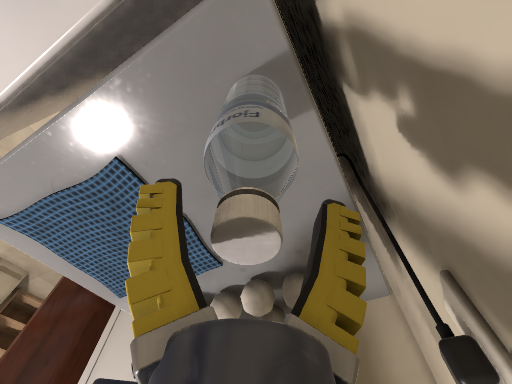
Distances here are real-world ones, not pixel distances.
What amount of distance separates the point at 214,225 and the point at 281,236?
0.030 m

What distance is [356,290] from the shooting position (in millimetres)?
87

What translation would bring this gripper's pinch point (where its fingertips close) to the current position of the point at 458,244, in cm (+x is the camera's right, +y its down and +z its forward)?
(13.8, 2.2, 3.7)

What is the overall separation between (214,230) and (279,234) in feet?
0.093

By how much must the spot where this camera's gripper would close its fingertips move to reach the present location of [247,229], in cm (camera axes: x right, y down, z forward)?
(-0.1, 0.3, -2.0)

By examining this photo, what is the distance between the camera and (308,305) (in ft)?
0.252

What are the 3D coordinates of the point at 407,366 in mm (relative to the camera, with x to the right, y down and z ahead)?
(714, 822, 1118)

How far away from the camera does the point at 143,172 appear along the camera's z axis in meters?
0.330

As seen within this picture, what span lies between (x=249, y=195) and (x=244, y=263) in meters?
0.034

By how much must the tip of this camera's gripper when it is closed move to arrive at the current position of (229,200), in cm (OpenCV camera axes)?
(-1.0, -1.0, -1.2)

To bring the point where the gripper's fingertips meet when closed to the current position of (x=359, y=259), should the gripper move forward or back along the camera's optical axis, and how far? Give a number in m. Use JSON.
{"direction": "back", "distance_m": 0.025}

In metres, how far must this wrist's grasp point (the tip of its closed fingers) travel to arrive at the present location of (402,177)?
0.170

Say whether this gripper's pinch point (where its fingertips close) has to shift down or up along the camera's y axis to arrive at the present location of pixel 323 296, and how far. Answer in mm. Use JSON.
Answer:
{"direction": "down", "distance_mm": 21}

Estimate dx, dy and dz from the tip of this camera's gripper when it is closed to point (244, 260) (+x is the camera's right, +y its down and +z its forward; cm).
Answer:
(-0.3, 1.9, -0.7)

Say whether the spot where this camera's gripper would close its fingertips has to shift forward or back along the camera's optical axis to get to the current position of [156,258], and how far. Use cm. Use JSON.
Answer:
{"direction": "back", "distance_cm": 4.0}

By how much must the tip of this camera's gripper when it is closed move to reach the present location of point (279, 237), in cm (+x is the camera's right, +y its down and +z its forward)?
(1.3, 0.6, -1.7)

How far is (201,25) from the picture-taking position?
0.751 ft

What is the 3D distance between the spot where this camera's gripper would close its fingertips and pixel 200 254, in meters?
0.335

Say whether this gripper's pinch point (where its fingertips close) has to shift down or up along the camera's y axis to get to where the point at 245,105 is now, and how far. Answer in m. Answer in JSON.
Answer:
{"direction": "up", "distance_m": 0.073}

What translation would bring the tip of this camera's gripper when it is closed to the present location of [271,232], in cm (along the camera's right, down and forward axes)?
(0.9, 0.4, -1.9)
